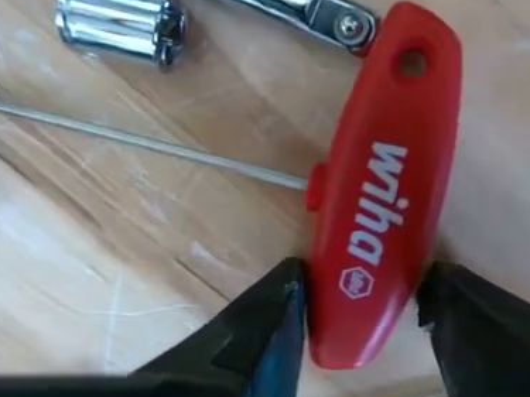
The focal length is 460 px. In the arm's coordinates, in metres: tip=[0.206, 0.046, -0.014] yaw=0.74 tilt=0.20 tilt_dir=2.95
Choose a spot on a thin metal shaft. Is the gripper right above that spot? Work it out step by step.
Thin metal shaft: at (143, 141)
Where the gripper would land: (373, 270)
Offset right in the image ≈ -0.052 m
Offset up in the image ≈ 0.030 m
Image right, in the arm's axes = (cos(yaw), sin(yaw)) = (cos(0.74), sin(0.74)) = (0.738, 0.674)
Image up, in the arm's axes = (-sin(yaw), cos(yaw)) = (-0.674, 0.738)
Move = offset right × image right + offset up × image up = -0.052 × (0.738, 0.674) + 0.030 × (-0.674, 0.738) = (-0.059, -0.013) m
New position = tip + move = (0.206, 0.046) + (-0.059, -0.013) = (0.147, 0.033) m
Distance to move = √((-0.059)² + (-0.013)²) = 0.060 m
Lined up (within 0.02 m)? 0.060 ≥ 0.02, so no
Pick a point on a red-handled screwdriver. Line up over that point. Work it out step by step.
Red-handled screwdriver: at (376, 188)
Where the gripper would land: (373, 270)
Offset right in the image ≈ 0.000 m
Offset up in the image ≈ 0.023 m
Image right, in the arm's axes = (cos(yaw), sin(yaw)) = (cos(0.74), sin(0.74)) = (0.738, 0.674)
Image up, in the arm's axes = (-sin(yaw), cos(yaw)) = (-0.674, 0.738)
Move = offset right × image right + offset up × image up = 0.000 × (0.738, 0.674) + 0.023 × (-0.674, 0.738) = (-0.016, 0.017) m
New position = tip + move = (0.206, 0.046) + (-0.016, 0.017) = (0.190, 0.063) m
Distance to move = √((-0.016)² + 0.017²) = 0.023 m
Lined up to begin with (within 0.02 m)? 0.023 ≥ 0.02, so no
